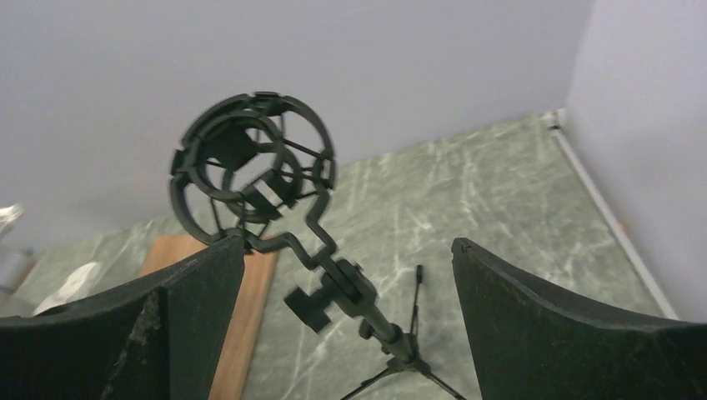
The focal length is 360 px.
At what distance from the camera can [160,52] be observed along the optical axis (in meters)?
0.395

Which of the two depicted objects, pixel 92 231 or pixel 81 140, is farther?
pixel 92 231

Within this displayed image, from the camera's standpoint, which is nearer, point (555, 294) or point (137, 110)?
point (555, 294)

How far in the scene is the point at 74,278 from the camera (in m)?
0.313

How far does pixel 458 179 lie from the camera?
512 mm

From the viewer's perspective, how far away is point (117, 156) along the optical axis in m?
0.509

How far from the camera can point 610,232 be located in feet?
1.396

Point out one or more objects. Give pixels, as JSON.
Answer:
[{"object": "mount", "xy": [250, 162]}]

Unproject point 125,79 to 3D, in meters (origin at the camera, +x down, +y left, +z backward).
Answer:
(-0.138, 0.272, -0.416)

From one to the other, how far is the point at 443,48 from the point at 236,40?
0.789 ft

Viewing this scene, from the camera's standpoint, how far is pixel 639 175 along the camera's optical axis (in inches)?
15.95

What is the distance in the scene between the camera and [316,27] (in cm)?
39.4

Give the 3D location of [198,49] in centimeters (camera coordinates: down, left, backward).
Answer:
(-16.5, 17.9, -39.8)

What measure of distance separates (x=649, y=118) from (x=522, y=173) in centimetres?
15.4

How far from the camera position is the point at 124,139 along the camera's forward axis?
0.486 metres

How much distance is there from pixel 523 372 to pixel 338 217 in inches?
17.79

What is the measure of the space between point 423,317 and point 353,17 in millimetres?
349

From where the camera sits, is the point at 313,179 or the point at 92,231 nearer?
the point at 313,179
